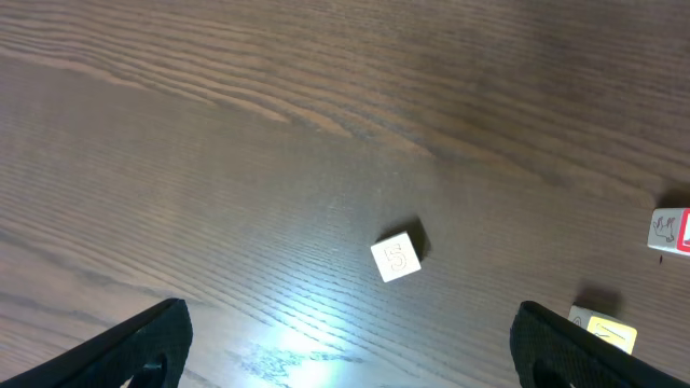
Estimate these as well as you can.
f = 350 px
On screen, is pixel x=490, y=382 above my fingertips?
No.

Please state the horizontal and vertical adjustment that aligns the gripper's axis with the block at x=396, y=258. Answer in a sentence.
To line the gripper up with the block at x=396, y=258 in its own frame, it should move 3.8 cm to the right and 9.1 cm down.

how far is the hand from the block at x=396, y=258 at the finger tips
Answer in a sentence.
The distance from the fingertips to the block at x=396, y=258 is 18.0 cm.

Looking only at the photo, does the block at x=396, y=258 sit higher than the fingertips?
Yes.

